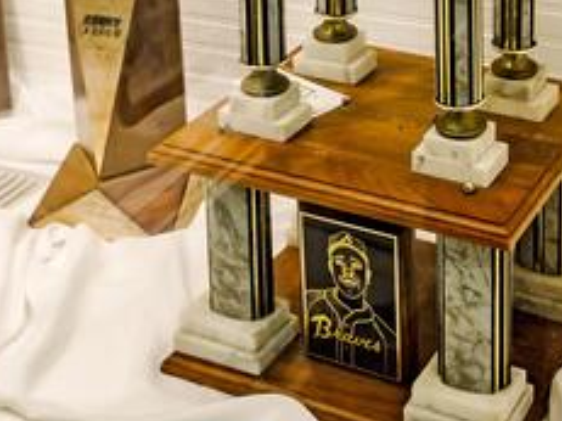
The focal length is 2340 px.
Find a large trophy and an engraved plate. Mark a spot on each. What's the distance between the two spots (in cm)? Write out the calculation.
Large trophy: at (400, 108), depth ≈ 178.5 cm
Engraved plate: at (356, 293), depth ≈ 172.5 cm
Difference across the image ≈ 13.6 cm
Depth difference = 178.5 - 172.5 = 6.0 cm
Straight-line distance = sqrt(difference across the image^2 + depth difference^2) = sqrt(13.6^2 + 6.0^2) = 14.9 cm
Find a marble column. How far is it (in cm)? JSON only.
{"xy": [473, 354], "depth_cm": 167.3}
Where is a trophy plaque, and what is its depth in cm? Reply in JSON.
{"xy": [120, 49], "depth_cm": 207.3}
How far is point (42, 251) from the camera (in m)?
1.945
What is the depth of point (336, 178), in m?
1.683
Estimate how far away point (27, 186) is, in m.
2.065
